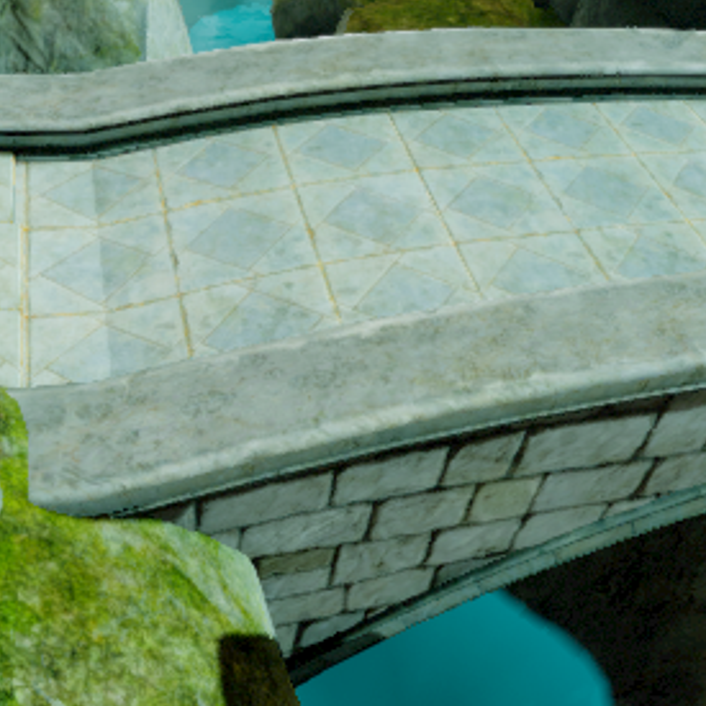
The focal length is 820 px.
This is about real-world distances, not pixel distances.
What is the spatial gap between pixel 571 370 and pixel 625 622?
351 inches

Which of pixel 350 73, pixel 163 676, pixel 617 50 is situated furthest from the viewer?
pixel 617 50

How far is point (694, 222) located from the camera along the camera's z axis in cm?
590

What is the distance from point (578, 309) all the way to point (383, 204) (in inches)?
68.7

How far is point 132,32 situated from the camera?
23.6 ft

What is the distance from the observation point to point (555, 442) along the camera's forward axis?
16.1ft

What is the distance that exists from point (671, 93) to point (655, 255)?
2.33m

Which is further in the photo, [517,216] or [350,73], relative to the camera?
[350,73]

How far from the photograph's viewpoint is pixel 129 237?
18.5 ft

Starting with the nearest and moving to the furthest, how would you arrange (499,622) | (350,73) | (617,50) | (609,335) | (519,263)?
1. (609,335)
2. (519,263)
3. (350,73)
4. (617,50)
5. (499,622)

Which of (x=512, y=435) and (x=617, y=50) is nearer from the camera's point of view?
(x=512, y=435)

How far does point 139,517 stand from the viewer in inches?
170

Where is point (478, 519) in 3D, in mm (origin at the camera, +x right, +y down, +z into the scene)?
(844, 1112, 5367)

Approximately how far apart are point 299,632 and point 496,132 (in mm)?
4110

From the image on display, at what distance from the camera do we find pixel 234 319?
504cm

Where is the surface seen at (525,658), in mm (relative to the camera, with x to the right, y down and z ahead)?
(2738, 4835, 12680)

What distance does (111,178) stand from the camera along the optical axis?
609cm

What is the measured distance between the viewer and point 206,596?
4.37 meters

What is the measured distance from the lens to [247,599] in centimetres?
467

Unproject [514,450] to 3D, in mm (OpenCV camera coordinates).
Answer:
(979, 591, 4861)

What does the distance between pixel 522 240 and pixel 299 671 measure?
3728 mm

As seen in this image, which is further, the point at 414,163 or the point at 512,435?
the point at 414,163

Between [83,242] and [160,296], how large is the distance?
80 centimetres
